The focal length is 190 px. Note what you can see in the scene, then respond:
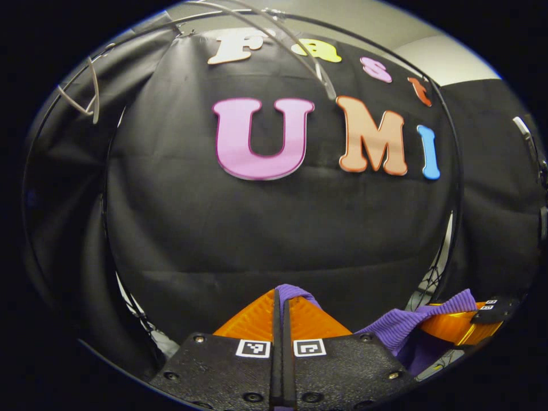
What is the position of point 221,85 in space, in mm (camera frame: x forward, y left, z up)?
(450, 172, 436)

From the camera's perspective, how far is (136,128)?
380mm

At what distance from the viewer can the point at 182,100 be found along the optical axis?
0.432 metres

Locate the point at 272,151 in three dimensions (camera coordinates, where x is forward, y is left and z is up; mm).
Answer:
(486, 5, 170)

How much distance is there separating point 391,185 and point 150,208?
2.429 feet

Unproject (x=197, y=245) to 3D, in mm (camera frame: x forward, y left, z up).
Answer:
(446, 205, -119)

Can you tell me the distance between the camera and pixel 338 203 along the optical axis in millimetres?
508

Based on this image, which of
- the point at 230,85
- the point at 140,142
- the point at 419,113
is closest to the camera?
the point at 140,142

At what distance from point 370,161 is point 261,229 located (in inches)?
16.13

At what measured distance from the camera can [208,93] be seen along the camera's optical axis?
0.447 meters

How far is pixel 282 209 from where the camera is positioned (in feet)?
1.613

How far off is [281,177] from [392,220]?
41.9 centimetres

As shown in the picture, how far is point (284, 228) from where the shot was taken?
494 mm

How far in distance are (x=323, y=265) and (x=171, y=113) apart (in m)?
0.707

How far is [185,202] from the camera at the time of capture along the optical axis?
0.440m

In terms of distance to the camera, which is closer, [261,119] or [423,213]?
[261,119]

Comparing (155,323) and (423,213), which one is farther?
(423,213)

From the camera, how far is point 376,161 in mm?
505

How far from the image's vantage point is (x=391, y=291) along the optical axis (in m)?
0.566

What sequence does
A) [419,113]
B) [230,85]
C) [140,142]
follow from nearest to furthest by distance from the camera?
[140,142]
[230,85]
[419,113]

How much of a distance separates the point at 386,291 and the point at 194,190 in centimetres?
80.5

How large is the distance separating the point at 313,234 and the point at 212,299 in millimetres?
375
